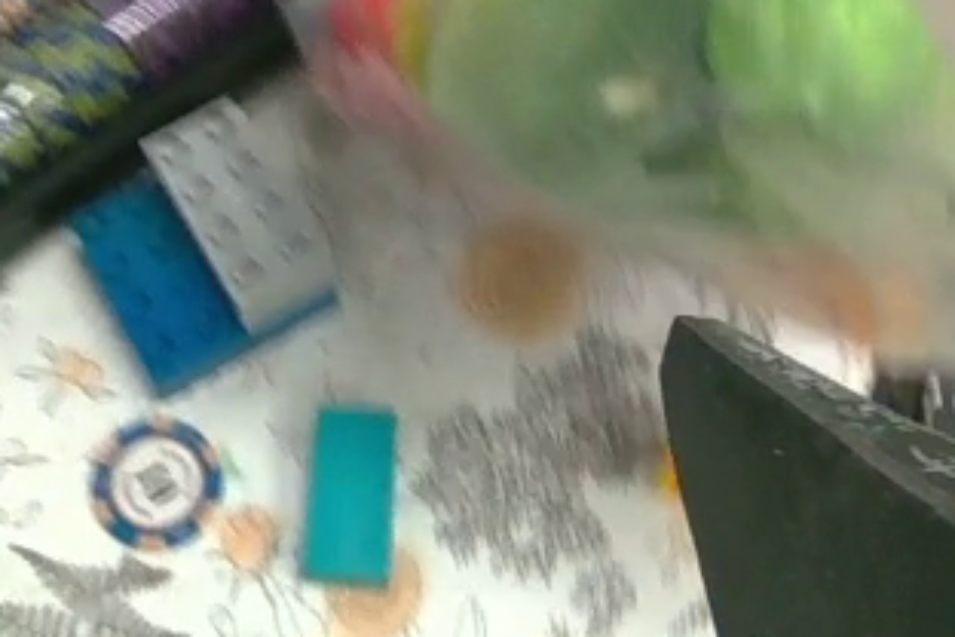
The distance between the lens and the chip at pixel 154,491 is 39.7 cm.
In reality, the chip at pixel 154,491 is 3.9 cm wide.
